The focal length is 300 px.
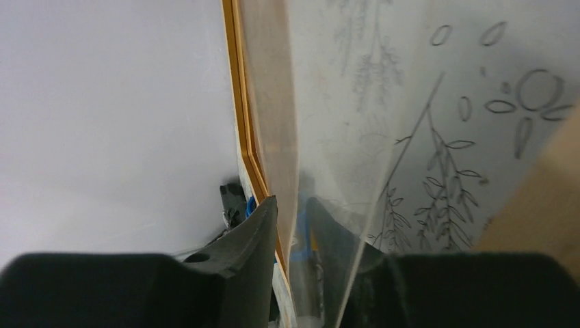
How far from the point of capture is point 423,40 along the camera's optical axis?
85 millimetres

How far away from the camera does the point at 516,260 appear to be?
3.3cm

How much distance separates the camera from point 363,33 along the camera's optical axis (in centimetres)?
11.2

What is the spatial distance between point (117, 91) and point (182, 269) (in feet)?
1.68

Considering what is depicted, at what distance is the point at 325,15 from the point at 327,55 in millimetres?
18

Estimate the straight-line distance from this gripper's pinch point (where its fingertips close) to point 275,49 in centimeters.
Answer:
13.0

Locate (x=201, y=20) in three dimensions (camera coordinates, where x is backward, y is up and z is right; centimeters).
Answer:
(-41.5, 20.8, -12.9)

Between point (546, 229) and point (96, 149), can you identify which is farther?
point (96, 149)

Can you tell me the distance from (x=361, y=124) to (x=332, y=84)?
31mm

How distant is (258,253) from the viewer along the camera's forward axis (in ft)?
0.26

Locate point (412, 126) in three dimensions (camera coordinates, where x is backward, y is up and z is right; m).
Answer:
(-0.097, 0.013, 0.039)

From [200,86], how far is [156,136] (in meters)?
0.14

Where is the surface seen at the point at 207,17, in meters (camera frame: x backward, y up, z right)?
(-0.415, 0.212, -0.120)

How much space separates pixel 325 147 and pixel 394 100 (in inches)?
2.76

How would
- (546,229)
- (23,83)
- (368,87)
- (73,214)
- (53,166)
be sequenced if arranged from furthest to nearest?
(73,214)
(53,166)
(23,83)
(368,87)
(546,229)

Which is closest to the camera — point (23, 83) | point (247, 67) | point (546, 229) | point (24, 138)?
point (546, 229)

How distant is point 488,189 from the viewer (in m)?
0.07

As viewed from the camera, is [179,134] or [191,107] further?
[179,134]

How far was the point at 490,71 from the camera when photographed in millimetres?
68

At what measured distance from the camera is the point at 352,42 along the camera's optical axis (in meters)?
0.12

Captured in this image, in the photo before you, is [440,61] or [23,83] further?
[23,83]

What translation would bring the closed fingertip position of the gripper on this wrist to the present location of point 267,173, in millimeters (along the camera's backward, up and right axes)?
(-216, 10, -31)

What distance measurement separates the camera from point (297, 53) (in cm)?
18.1

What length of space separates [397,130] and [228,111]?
1.628 ft

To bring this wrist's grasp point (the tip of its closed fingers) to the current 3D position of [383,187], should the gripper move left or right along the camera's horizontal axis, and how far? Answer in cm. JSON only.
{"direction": "right", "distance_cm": 3.8}

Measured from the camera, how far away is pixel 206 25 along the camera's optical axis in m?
0.42

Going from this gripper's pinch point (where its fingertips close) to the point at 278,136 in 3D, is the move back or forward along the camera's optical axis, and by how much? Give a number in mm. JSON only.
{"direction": "forward", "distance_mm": 120}
